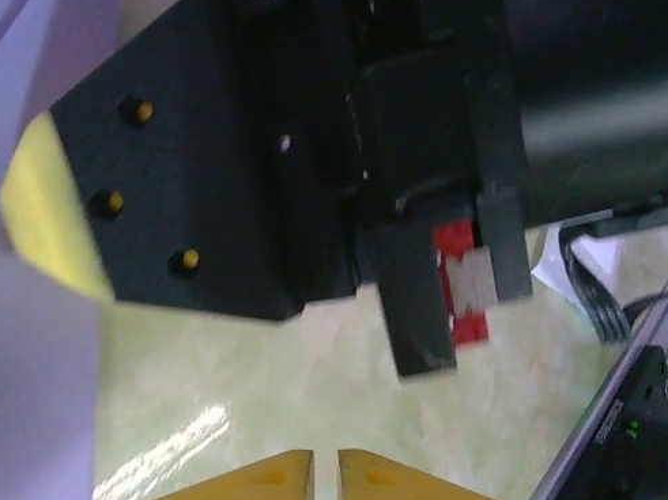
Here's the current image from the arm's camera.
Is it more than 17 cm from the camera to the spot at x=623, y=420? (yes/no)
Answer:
yes
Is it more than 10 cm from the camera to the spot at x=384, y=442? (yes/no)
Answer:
yes
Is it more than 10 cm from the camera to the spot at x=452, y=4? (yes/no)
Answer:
no
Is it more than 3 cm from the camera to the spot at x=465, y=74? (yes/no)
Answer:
yes
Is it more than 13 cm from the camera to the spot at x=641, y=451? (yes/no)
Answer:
yes
